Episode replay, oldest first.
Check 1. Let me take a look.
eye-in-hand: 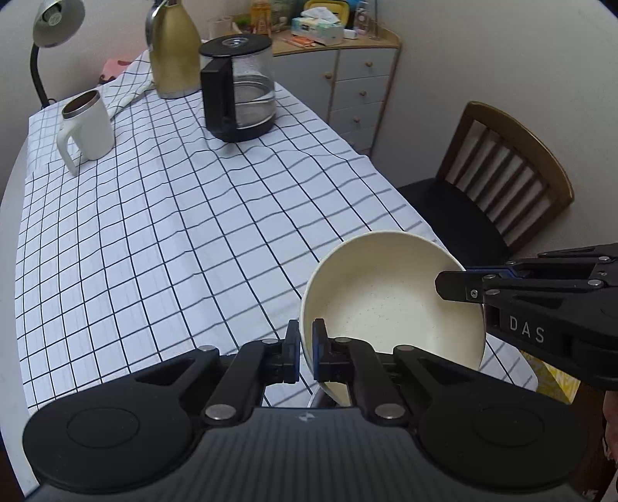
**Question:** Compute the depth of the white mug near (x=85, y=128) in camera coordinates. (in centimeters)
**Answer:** Somewhere near 39.3 centimetres.

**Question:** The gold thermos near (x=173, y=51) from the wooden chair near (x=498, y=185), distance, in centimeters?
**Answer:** Around 104.8 centimetres.

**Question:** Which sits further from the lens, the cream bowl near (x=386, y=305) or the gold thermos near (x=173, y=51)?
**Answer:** The gold thermos is farther.

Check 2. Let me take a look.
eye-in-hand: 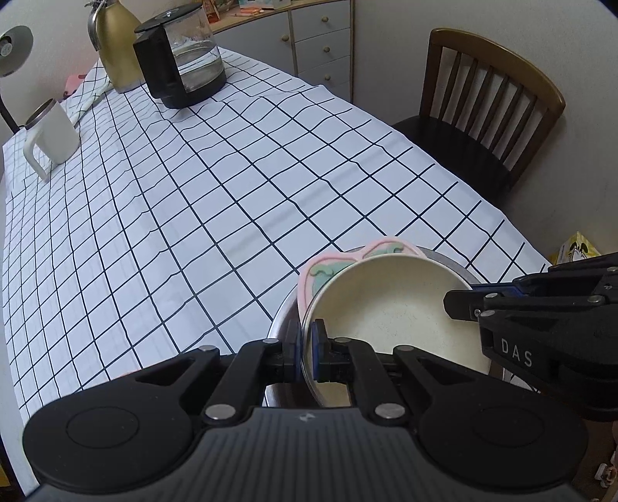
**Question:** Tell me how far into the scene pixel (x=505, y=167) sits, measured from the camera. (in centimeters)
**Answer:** Its depth is about 73.9 centimetres.

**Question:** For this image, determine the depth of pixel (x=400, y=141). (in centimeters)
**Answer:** I'd say 35.3 centimetres.

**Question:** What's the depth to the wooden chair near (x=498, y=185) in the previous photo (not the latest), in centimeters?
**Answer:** I'd estimate 81.7 centimetres.

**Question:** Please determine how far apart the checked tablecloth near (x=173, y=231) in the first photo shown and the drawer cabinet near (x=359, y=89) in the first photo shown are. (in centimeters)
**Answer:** roughly 94.0 centimetres

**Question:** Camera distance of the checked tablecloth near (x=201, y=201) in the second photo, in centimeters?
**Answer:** Its depth is about 33.3 centimetres.

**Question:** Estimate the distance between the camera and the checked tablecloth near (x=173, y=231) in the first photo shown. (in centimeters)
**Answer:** I'd estimate 39.1 centimetres.

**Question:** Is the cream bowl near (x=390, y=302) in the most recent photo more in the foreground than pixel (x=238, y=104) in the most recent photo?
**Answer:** Yes

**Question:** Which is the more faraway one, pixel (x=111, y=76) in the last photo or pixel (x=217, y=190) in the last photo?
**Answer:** Pixel (x=111, y=76) in the last photo, I'd say.

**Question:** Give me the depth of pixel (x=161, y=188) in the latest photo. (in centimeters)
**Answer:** 35.1 centimetres or so.

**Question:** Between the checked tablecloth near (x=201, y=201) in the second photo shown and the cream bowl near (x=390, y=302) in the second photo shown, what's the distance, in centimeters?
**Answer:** It comes to 25.5 centimetres.

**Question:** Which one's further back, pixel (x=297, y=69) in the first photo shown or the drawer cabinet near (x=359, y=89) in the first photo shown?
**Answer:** Looks like the drawer cabinet near (x=359, y=89) in the first photo shown.

